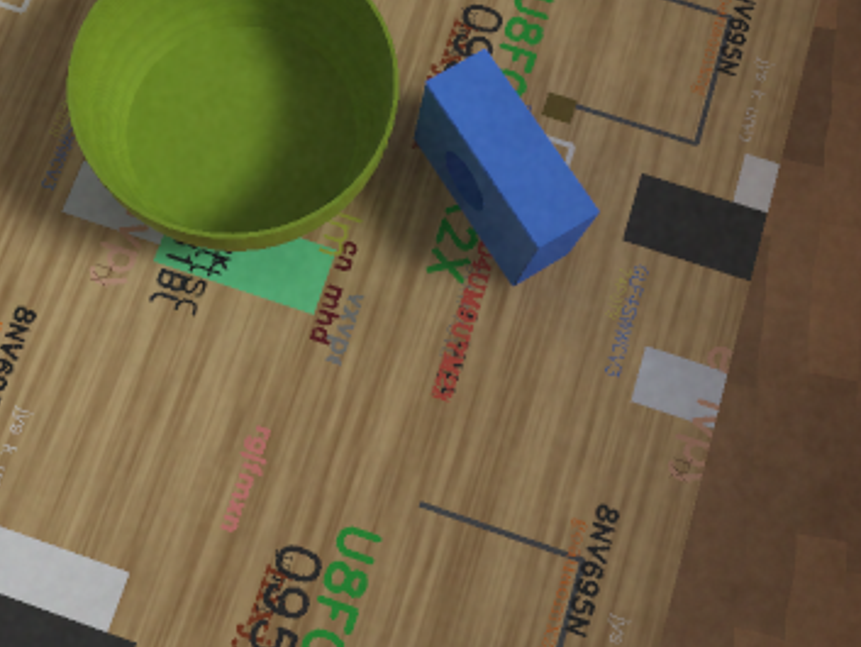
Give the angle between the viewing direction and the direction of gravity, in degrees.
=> 14°
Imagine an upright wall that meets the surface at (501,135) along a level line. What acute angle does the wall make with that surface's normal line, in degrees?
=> 0°
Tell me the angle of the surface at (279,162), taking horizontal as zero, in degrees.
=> 0°
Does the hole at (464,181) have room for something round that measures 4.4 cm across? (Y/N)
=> N
